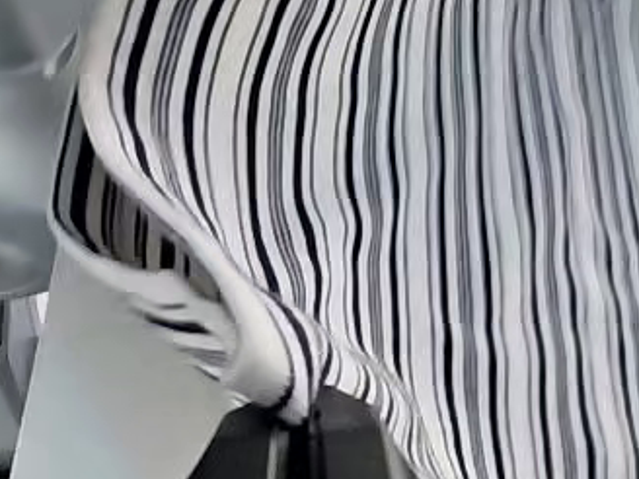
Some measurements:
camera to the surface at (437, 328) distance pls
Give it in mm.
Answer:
187
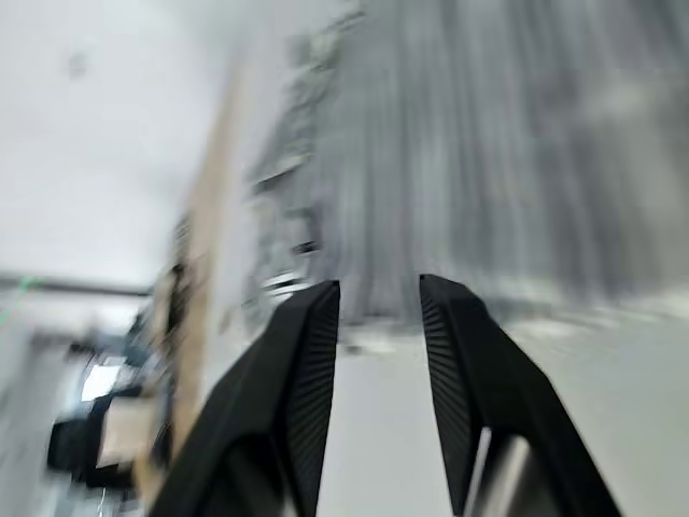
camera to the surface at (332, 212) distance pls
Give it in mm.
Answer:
253
